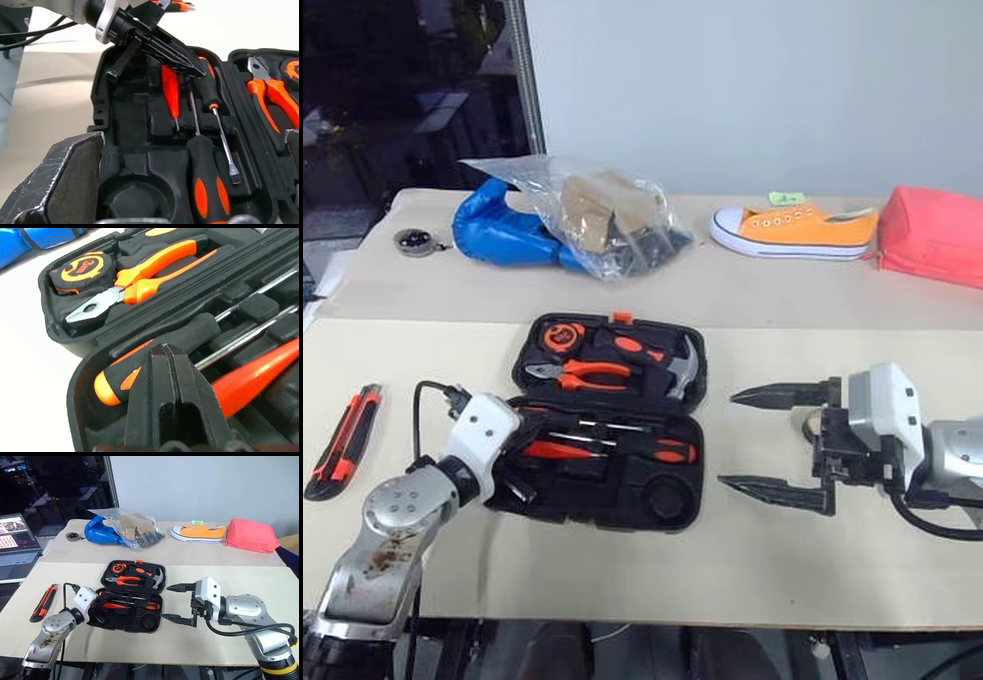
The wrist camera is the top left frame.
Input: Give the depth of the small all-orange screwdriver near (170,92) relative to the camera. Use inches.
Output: approx. 11.0 inches
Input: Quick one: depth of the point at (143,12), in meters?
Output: approx. 0.275 meters
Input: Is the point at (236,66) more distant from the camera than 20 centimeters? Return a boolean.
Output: true
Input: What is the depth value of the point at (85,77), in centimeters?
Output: approx. 32.9 centimeters
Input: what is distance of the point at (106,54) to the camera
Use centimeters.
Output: approx. 31.0 centimeters
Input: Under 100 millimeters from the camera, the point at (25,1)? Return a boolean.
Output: false
